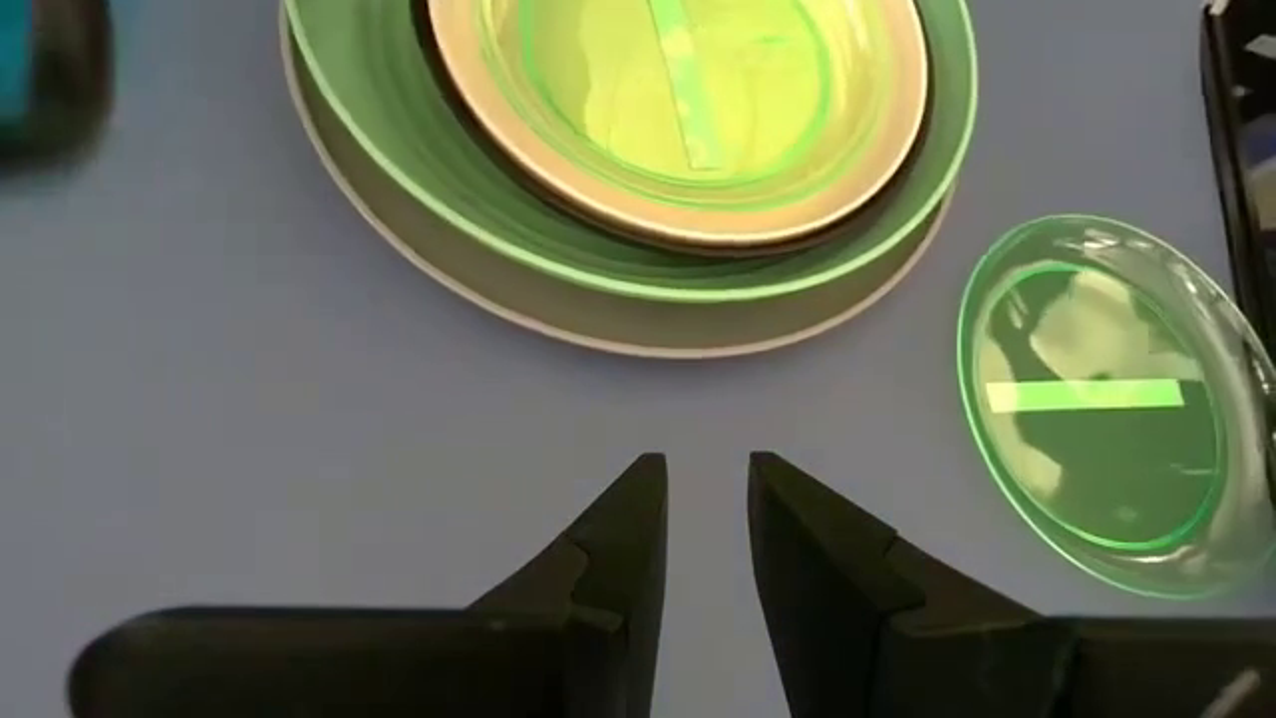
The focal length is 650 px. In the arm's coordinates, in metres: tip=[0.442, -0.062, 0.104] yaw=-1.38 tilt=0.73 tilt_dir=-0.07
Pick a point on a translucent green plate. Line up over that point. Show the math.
Translucent green plate: at (1119, 375)
Where the gripper would land: (603, 536)
Offset right in the picture: about 0.213 m
Offset up in the picture: about 0.068 m
Picture right, in the arm's axes = (cos(yaw), sin(yaw)) = (cos(-1.38), sin(-1.38)) = (0.190, -0.982)
Picture up, in the arm's axes = (-sin(yaw), cos(yaw)) = (0.982, 0.190)
Move = offset right * picture right + offset up * picture up = 0.213 * (0.190, -0.982) + 0.068 * (0.982, 0.190) = (0.107, -0.196) m
Goal = tip + move = (0.442, -0.062) + (0.107, -0.196) = (0.549, -0.258) m
Length of the move = sqrt(0.107^2 + (-0.196)^2) = 0.223 m
Lined up before the move (within 0.02 m)? 0.223 >= 0.02, so no
